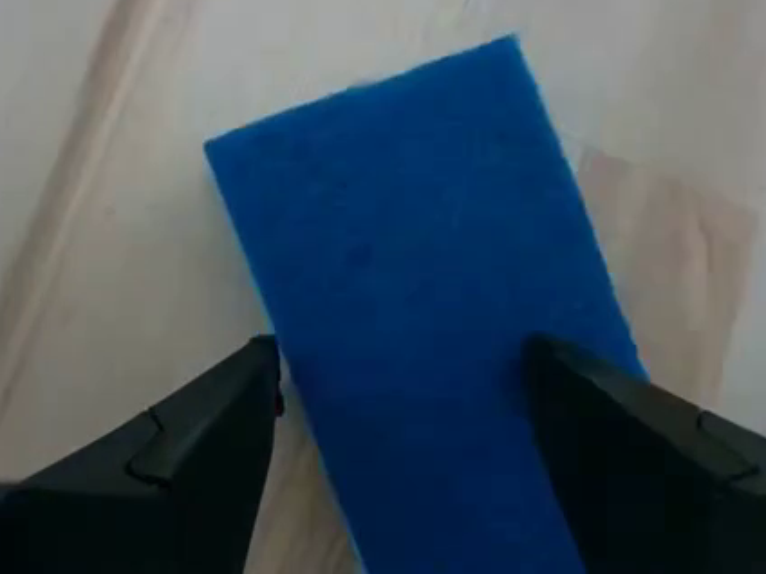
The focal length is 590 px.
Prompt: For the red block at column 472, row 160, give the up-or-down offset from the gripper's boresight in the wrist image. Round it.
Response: not in frame

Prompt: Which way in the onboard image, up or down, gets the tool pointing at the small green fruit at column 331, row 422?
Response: can't see any small green fruit

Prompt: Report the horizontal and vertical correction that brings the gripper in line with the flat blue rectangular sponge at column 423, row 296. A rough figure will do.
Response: right: 3 mm, then up: 13 mm

